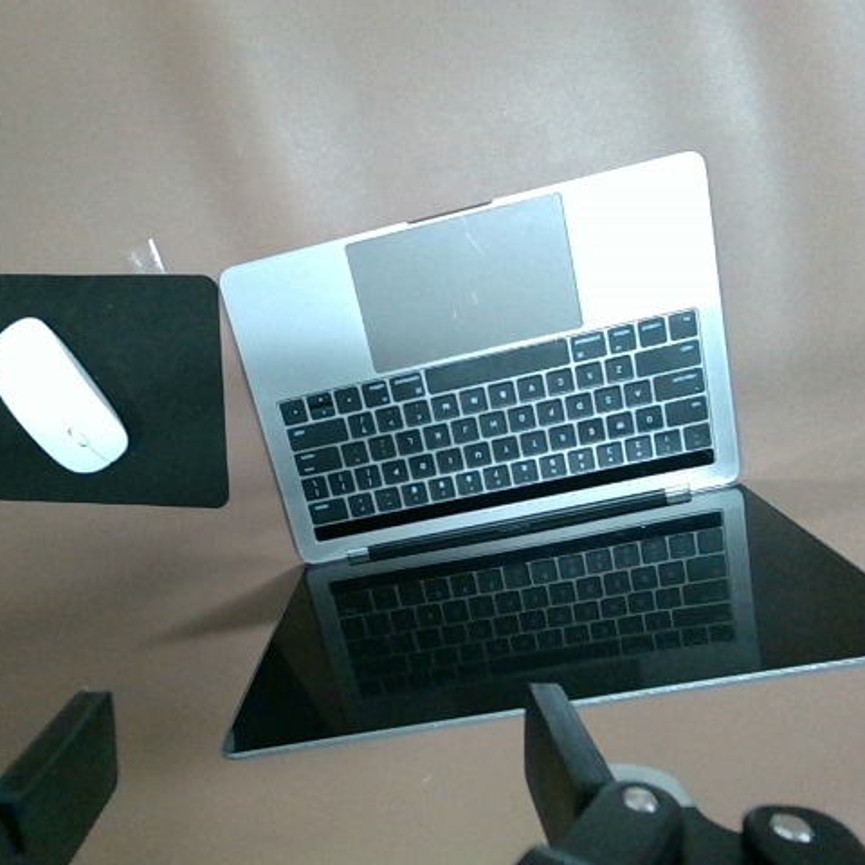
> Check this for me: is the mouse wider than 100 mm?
no
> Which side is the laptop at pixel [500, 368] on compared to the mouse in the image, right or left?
right
